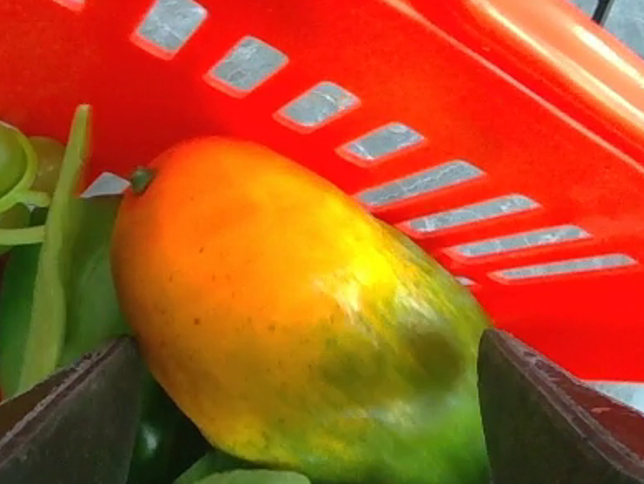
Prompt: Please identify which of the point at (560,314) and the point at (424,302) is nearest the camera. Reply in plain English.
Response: Out of the point at (560,314) and the point at (424,302), closest to the camera is the point at (424,302).

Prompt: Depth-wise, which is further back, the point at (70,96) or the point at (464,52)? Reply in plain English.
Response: In terms of distance to the camera, between the point at (70,96) and the point at (464,52) the larger belongs to the point at (70,96).

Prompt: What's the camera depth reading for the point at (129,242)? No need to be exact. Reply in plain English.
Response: From where the picture was taken, the point at (129,242) is about 14 centimeters away.

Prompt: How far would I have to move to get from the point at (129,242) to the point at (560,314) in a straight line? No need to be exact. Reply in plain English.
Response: Measured in 3D, the distance from the point at (129,242) to the point at (560,314) is 11 centimeters.

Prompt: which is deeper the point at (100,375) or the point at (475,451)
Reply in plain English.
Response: Of the point at (100,375) and the point at (475,451), the more distant from the viewpoint is the point at (475,451).

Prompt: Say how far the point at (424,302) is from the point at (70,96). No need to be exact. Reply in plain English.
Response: The distance from the point at (424,302) to the point at (70,96) is 9 centimeters.

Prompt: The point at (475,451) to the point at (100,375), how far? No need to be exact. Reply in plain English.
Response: From the point at (475,451) to the point at (100,375) it is 8 centimeters.

